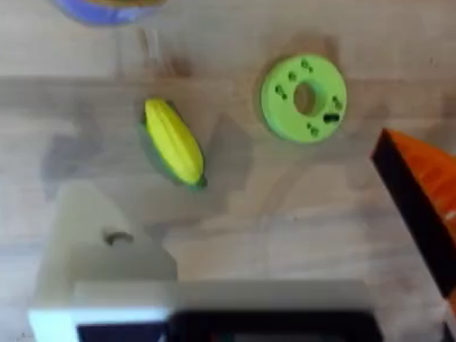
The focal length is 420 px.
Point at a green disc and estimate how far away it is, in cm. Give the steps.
Position in the image: (303, 78)
Endpoints: (303, 55), (303, 142)
Apparent size = 142 - 55 = 87 px
Physical size ≈ 8.7 cm
Depth = focal length * physical size / apparent size = 420 * 8.7 / 87 = 42.0 cm
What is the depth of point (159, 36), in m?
0.393
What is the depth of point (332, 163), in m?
0.439
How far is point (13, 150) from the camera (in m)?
0.350
